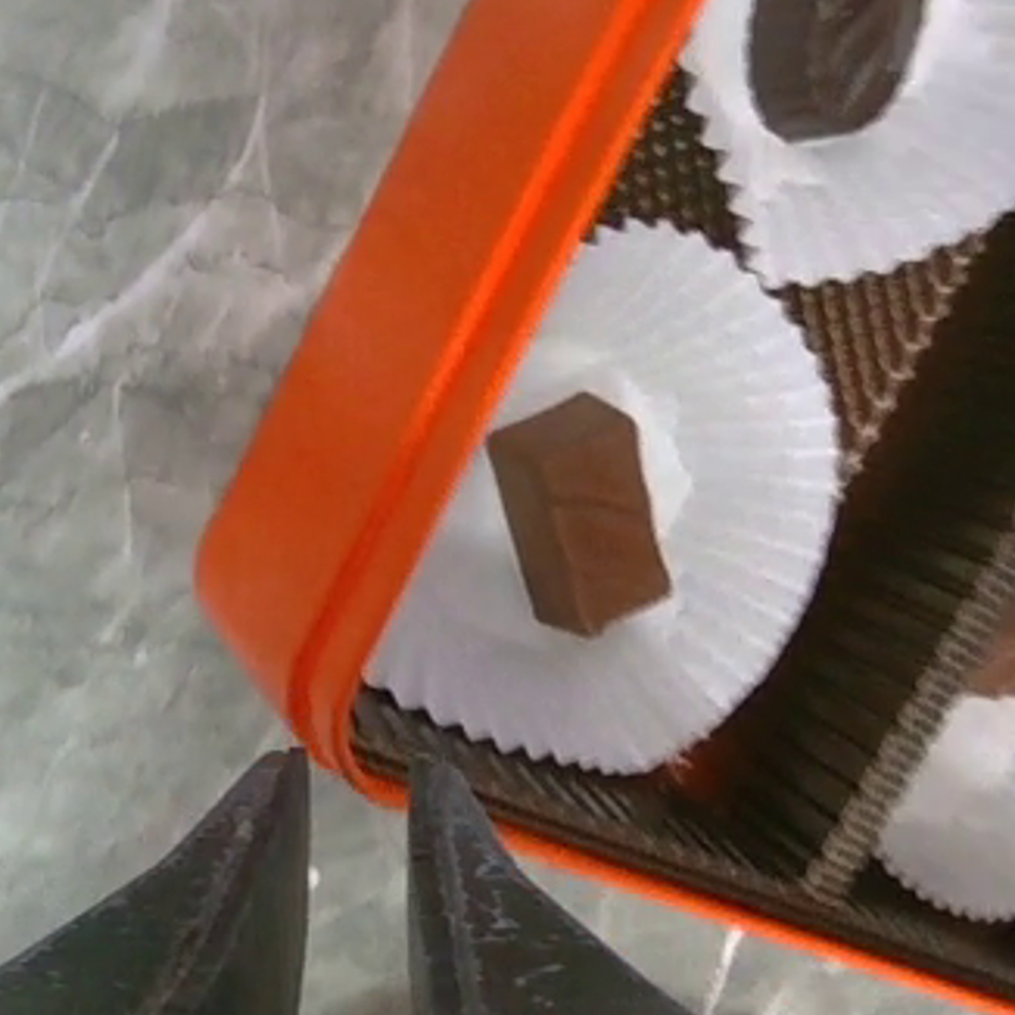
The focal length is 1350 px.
teleop here, will the chocolate seen at (x=568, y=471) fit between the pads at 5 cm open? True or false?
true
What's the camera depth reading for the chocolate seen at (x=568, y=471)?
about 21.1 cm
Determine the length of the chocolate seen at (x=568, y=471).
about 3.5 cm
